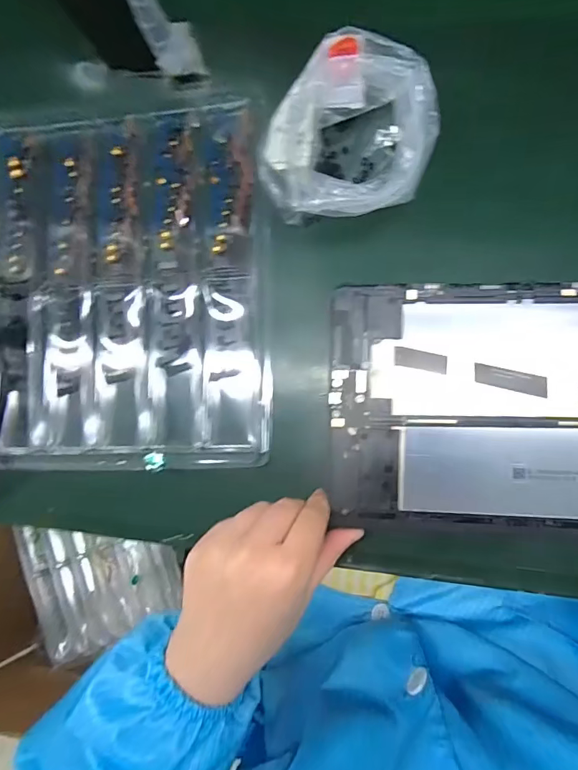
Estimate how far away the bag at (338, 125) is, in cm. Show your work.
Opposite edges: (348, 27), (348, 217)
Physical size ≈ 12.6 cm
Apparent size = 217 - 27 = 190 px
Focal length ≈ 440 px
Distance from the camera = focal length · physical size / apparent size = 440 · 12.6 / 190 = 29.2 cm
